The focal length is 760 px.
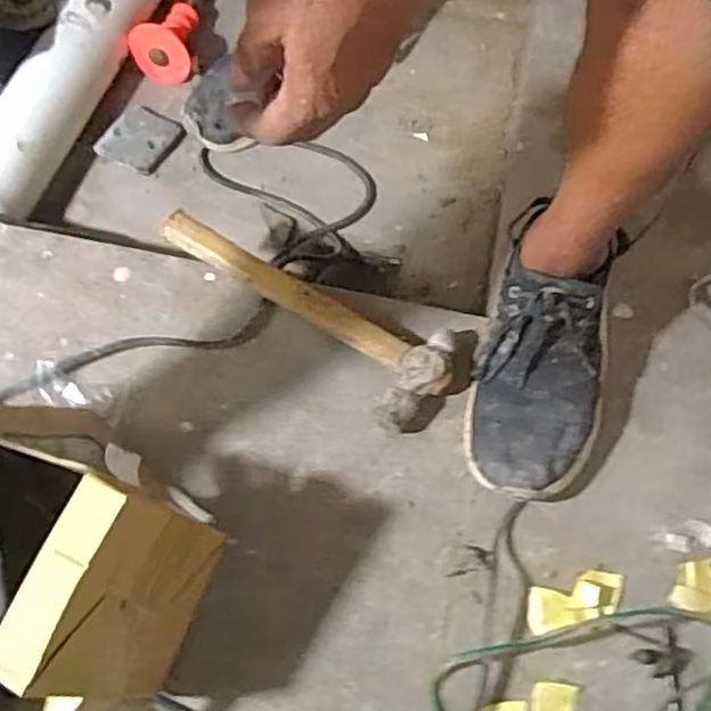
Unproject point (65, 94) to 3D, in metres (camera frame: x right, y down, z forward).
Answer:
(-0.329, -0.297, 0.861)

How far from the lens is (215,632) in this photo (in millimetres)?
618

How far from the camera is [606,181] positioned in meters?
0.548

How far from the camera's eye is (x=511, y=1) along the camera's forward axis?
3.470 feet

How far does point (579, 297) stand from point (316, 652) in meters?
0.366

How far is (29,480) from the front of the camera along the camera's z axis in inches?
22.00

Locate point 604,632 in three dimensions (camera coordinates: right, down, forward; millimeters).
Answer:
(204, 228, 622)

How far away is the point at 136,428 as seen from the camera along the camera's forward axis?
0.674 metres

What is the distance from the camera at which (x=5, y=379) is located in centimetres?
68.5

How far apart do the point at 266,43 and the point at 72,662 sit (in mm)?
389

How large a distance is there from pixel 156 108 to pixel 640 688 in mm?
813

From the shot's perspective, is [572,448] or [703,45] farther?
[572,448]

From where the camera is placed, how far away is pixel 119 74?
922mm

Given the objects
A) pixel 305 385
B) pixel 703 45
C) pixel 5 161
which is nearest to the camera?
pixel 703 45

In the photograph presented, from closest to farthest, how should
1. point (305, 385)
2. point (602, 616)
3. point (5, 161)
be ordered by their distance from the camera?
1. point (602, 616)
2. point (305, 385)
3. point (5, 161)

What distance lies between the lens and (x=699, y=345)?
73.3 centimetres

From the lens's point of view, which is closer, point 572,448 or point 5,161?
point 572,448

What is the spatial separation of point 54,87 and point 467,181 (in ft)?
1.603

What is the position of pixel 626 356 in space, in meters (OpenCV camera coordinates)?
(0.259, 0.001, 0.725)

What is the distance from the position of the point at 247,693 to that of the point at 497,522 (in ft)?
0.814

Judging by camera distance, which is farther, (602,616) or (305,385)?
(305,385)

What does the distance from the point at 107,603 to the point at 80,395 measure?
0.238 m

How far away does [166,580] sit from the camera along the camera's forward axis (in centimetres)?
55.3
